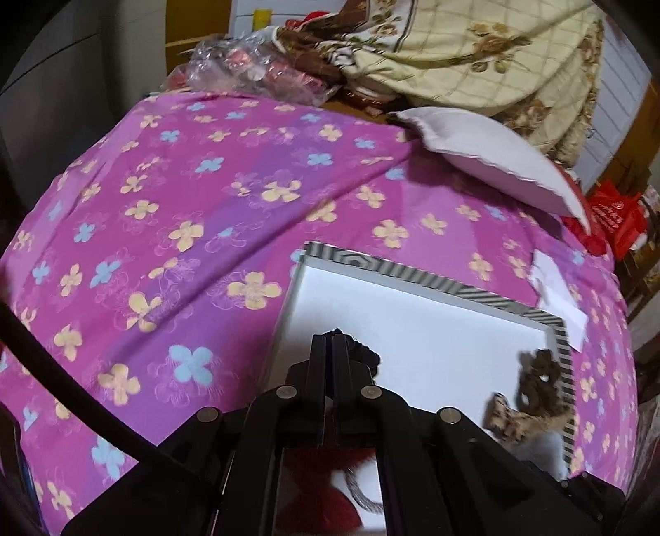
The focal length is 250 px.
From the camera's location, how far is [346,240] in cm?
26.3

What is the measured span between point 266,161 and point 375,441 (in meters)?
0.341

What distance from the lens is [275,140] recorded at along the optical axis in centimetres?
34.9

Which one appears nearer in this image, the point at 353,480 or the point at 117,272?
the point at 353,480

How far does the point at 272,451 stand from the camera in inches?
2.09

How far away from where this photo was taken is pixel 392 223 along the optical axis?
289 mm

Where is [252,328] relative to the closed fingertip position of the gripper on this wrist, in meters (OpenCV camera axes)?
(-0.063, 0.007, 0.066)

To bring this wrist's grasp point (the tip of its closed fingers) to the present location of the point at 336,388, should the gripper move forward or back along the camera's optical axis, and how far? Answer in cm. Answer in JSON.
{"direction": "back", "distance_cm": 4.5}

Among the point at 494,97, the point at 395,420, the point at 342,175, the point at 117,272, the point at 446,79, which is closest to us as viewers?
the point at 395,420

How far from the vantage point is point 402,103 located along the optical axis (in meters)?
0.560

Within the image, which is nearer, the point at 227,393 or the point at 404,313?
the point at 227,393

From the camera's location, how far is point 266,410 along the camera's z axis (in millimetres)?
70

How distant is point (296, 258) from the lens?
23.9 centimetres

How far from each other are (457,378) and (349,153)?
33.9 centimetres

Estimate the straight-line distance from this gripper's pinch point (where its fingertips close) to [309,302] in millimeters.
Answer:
86

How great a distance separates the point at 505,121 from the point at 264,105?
735 millimetres

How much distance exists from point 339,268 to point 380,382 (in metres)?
0.104

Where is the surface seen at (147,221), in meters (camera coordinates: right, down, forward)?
(-0.211, -0.064, 0.232)

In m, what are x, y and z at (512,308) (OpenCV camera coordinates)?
(0.198, 0.034, 0.223)

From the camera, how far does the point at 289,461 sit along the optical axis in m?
0.129

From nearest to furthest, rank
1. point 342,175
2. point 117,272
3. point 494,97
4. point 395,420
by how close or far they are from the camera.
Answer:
point 395,420 → point 117,272 → point 342,175 → point 494,97

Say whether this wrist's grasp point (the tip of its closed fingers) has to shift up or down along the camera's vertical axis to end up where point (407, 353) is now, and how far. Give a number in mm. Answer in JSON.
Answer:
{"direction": "down", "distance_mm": 31}

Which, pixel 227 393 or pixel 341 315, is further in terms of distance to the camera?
pixel 341 315

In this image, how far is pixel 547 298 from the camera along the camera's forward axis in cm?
26.5

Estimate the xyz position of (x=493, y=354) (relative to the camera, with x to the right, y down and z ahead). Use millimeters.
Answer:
(170, 81, 217)

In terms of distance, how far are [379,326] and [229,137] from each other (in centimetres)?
35.9

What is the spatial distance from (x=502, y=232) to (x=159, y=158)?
0.550m
